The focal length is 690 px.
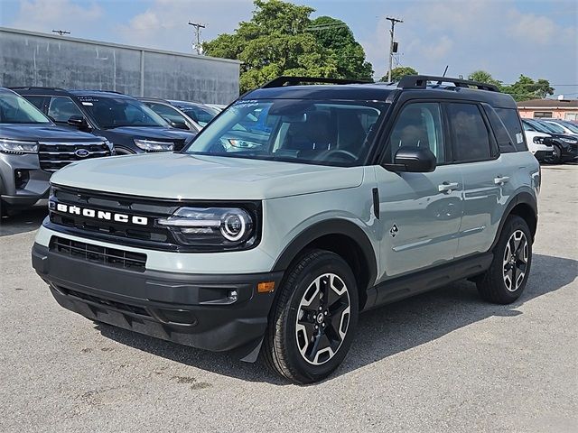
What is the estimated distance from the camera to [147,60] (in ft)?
101

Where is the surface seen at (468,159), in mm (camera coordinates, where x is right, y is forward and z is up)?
(1458, 5598, 466)

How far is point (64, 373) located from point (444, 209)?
2879 mm

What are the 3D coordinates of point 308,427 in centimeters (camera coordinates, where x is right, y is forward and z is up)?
(10, 358, -110)

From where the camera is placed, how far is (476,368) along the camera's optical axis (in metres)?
4.54

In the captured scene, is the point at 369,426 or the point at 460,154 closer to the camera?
the point at 369,426

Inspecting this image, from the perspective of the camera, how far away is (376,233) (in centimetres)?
448

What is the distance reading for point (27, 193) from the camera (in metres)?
8.43

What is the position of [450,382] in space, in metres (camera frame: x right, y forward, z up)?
(1.00, 4.27, -1.03)

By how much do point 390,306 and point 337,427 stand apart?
2.44 meters

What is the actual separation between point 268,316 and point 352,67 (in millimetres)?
66602

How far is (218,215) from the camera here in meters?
3.69

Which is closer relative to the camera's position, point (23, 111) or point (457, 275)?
point (457, 275)

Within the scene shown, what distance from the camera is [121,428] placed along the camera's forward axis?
3.46m

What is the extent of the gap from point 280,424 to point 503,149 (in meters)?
3.62

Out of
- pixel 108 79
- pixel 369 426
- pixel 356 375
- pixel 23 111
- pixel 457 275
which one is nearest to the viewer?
pixel 369 426

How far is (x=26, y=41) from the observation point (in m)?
25.6

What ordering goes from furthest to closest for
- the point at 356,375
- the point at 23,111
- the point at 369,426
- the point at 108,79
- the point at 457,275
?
the point at 108,79
the point at 23,111
the point at 457,275
the point at 356,375
the point at 369,426

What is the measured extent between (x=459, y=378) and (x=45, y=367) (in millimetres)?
2568

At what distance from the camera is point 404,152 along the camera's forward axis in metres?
4.56

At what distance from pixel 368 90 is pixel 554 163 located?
22065mm

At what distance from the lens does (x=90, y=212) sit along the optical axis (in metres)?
4.01

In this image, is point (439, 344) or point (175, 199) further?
point (439, 344)
